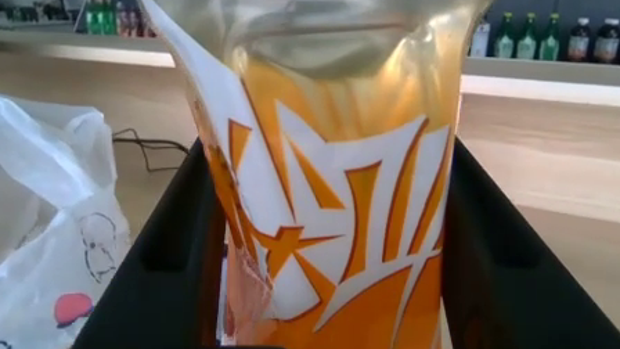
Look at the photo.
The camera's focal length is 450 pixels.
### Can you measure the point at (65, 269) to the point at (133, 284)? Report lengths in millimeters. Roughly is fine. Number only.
293

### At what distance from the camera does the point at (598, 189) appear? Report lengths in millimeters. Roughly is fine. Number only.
511

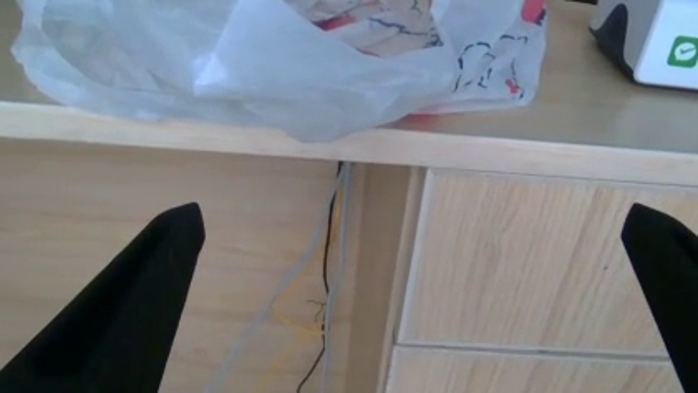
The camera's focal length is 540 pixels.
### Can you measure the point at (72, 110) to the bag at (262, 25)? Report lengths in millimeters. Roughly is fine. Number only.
113

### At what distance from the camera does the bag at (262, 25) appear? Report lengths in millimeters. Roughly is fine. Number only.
243

